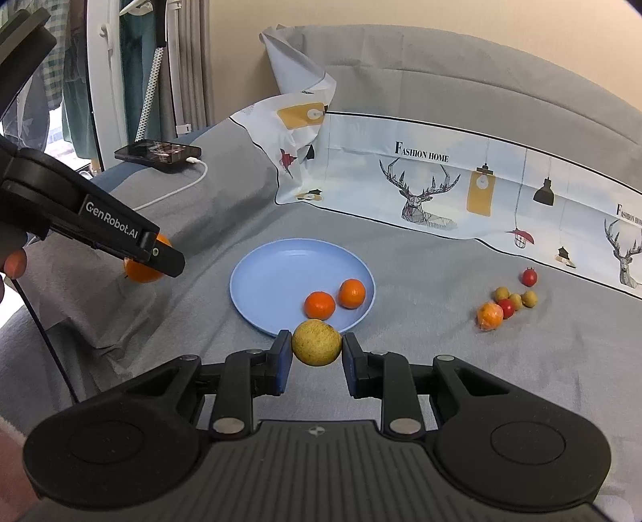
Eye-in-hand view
What's the depth to the blue plate? Reply in plain English. Measured from the camera, the blue plate is 42.3 centimetres away.
What's the depth to the red tomato near (529, 278)? Reply in plain English. Measured from the camera, the red tomato near (529, 278) is 43.8 centimetres away.
What's the depth to the black phone near (165, 156)? Reply in plain English. Measured from the camera, the black phone near (165, 156) is 38.7 centimetres away.
What's the depth to the yellow-green round fruit near (315, 339)? Reply in plain English. Measured from the camera, the yellow-green round fruit near (315, 339) is 13.3 centimetres away.
Grasp planning: width of the yellow-green round fruit near (315, 339)? Reply in plain English. The real-world width of the yellow-green round fruit near (315, 339) is close to 2.3 centimetres.
